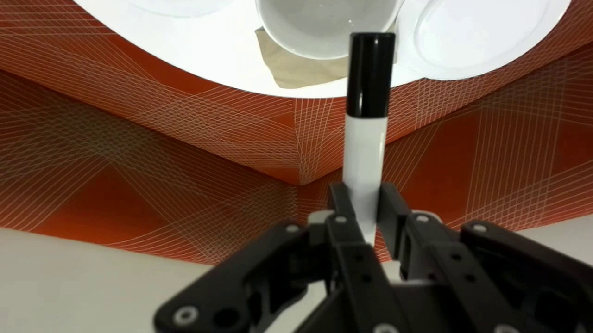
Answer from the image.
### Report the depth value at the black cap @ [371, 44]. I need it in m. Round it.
0.13m.

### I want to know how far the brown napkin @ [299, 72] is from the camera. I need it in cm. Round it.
45cm.

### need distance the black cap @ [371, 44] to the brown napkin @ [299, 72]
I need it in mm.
329mm.

